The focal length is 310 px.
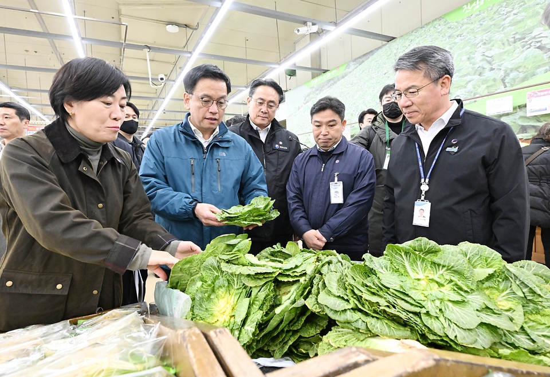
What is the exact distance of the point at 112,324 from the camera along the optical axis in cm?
102

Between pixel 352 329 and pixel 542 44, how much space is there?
5047 millimetres

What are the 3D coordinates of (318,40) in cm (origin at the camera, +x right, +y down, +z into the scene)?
(86, -296, 611)

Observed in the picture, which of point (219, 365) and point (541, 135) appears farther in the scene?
point (541, 135)

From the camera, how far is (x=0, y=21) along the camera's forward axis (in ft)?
26.1

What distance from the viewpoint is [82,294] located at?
4.25 ft

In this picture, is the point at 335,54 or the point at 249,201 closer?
the point at 249,201

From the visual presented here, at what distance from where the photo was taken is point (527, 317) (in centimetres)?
89

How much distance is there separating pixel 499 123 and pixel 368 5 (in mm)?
3896

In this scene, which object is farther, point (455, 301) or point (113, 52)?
point (113, 52)

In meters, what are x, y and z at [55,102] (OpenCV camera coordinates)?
(-0.95, -0.37, 1.32)

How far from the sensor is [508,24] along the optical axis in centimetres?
437

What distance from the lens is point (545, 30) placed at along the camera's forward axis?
4.00 metres

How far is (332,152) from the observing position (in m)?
2.65

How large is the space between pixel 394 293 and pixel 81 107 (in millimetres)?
1416

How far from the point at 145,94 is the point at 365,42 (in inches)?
455

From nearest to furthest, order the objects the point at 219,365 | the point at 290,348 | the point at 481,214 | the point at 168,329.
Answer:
the point at 219,365 → the point at 168,329 → the point at 290,348 → the point at 481,214

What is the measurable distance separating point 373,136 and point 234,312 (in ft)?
9.32

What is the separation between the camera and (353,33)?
22.7 ft

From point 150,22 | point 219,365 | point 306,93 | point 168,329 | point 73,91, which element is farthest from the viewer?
point 306,93

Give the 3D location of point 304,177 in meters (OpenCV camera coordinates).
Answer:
(0.26, -0.09, 2.67)

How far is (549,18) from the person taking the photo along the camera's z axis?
75.5 inches

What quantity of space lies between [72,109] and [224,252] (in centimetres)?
91
